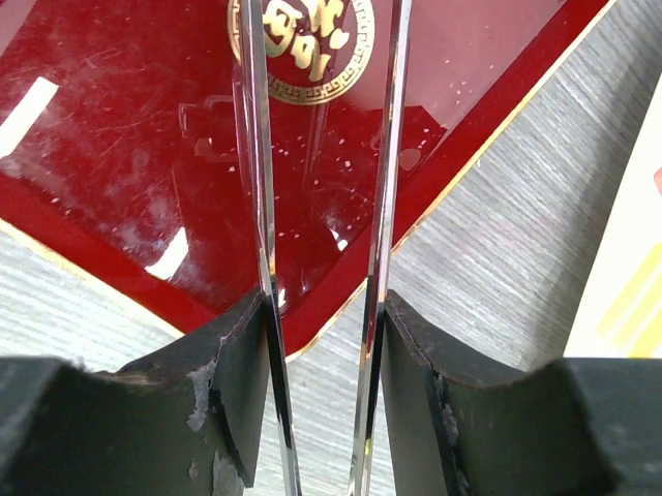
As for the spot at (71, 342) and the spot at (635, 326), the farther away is the spot at (635, 326).
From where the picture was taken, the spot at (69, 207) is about 14.6 cm away.
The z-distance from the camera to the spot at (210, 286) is 16.8 cm.
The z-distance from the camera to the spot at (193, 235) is 16.1 cm.
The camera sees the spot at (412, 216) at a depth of 16.7 cm.
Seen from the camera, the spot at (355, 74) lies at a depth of 15.9 cm.
